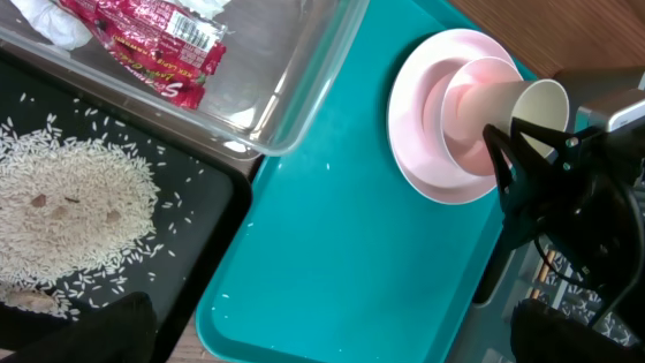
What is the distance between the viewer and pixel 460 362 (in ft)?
1.435

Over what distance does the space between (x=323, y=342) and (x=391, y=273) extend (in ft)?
0.344

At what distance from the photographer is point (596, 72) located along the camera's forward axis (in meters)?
0.438

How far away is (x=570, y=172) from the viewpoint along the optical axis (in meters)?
0.261

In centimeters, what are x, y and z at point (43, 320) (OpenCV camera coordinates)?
(-22.5, 11.3, 30.7)

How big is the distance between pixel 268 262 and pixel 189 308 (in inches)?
3.19

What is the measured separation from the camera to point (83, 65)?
277 mm

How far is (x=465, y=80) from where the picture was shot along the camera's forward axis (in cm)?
36.8

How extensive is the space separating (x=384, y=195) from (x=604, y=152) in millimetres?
206

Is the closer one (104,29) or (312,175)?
(104,29)

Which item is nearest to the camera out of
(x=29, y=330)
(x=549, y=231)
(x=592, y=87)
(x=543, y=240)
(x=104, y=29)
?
(x=104, y=29)

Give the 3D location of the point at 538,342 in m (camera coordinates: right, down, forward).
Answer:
(0.049, 0.037, 0.082)

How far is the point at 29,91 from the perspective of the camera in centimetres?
28.4

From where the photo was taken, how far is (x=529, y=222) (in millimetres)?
279

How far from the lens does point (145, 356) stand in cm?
9.3

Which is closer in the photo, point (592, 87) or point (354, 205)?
point (354, 205)

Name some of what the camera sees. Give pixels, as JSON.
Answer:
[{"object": "clear plastic tub", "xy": [311, 99]}]

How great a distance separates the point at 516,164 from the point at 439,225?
0.507ft
